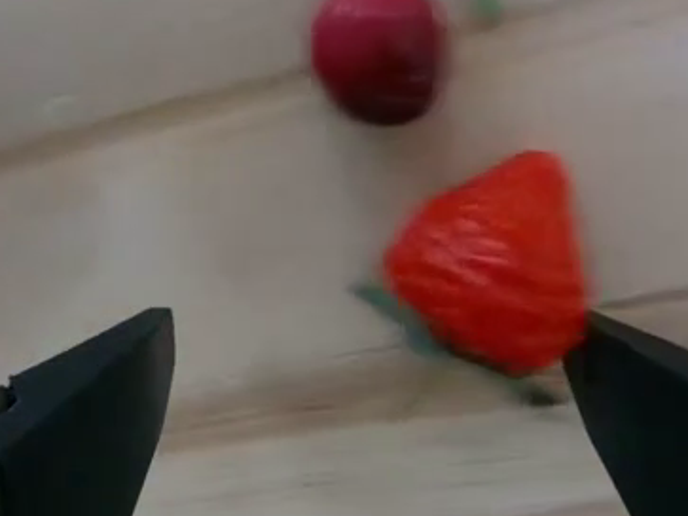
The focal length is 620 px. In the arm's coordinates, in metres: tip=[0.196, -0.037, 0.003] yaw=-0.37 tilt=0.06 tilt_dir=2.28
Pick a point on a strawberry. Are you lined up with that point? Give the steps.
Strawberry: pixel (482, 260)
Spot straight below the gripper: (371, 307)
Gap right in the image ≈ 0.015 m
Gap up in the image ≈ 0.021 m
Image right, in the arm's axes = (cos(yaw), sin(yaw)) = (cos(-0.37), sin(-0.37)) = (0.932, -0.362)
Image up, in the arm's axes = (-sin(yaw), cos(yaw)) = (0.362, 0.932)
Move = gap right · image right + gap up · image up = 0.015 · (0.932, -0.362) + 0.021 · (0.362, 0.932) = (0.022, 0.014) m
New position = tip + move = (0.196, -0.037) + (0.022, 0.014) = (0.218, -0.023) m
Length of the move = √(0.022² + 0.014²) = 0.026 m
Lined up (within 0.02 m)? 0.026 ≥ 0.02, so no
